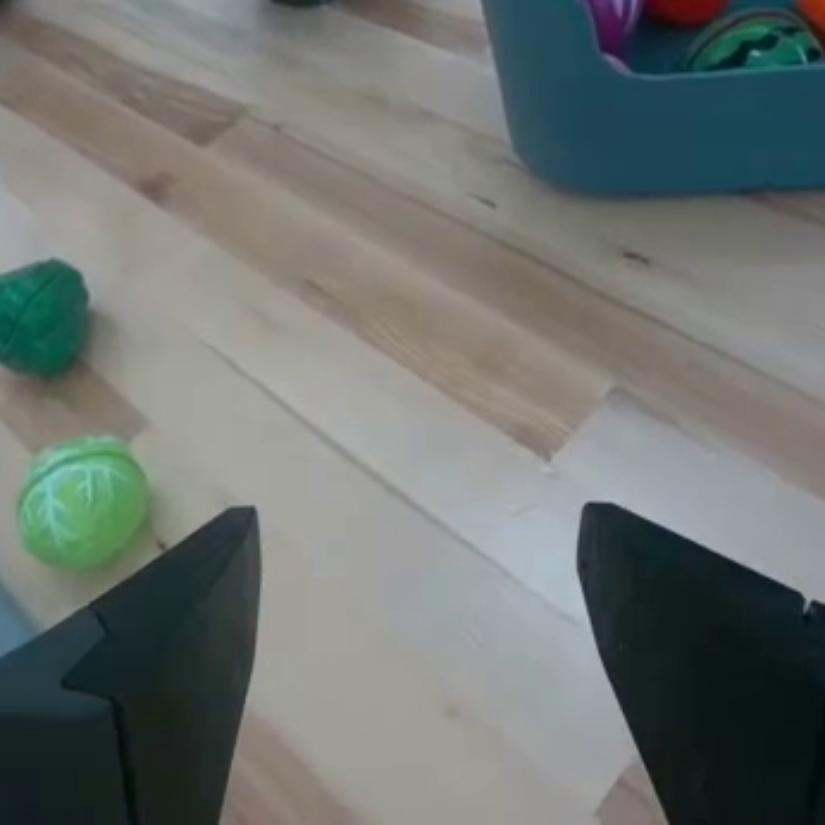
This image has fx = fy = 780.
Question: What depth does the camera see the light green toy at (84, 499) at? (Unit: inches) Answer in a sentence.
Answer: The light green toy at (84, 499) appears at a camera distance of 11.1 in.

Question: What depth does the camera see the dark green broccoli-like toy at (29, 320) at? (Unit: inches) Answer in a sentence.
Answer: The dark green broccoli-like toy at (29, 320) appears at a camera distance of 13.4 in.

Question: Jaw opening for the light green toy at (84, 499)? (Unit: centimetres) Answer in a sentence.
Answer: Edge to edge, the light green toy at (84, 499) spans 4.6 cm.

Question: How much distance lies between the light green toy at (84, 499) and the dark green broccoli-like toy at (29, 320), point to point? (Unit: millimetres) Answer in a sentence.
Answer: Going straight from the light green toy at (84, 499) to the dark green broccoli-like toy at (29, 320) covers 103 mm.

